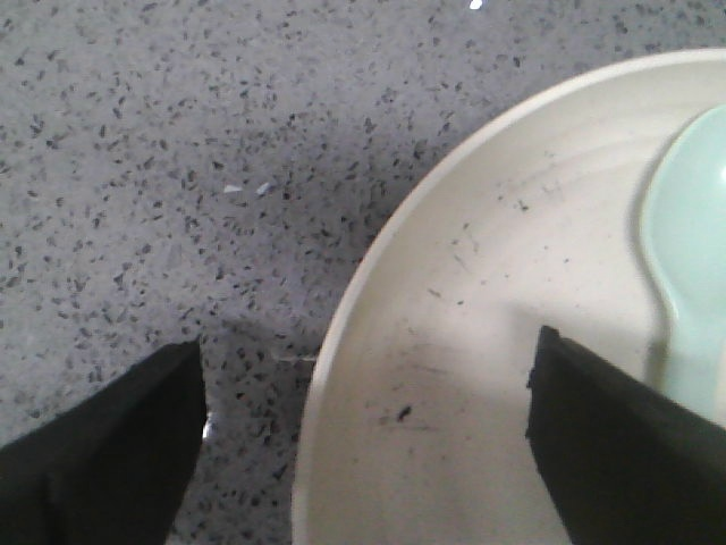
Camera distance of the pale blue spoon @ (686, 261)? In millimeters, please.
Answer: 139
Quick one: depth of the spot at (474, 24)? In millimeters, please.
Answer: 159
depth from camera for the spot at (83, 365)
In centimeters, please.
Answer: 14.2
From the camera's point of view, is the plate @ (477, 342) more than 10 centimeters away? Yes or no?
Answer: yes
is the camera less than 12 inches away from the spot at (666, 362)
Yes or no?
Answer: yes
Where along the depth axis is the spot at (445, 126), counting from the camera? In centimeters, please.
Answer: 15.5
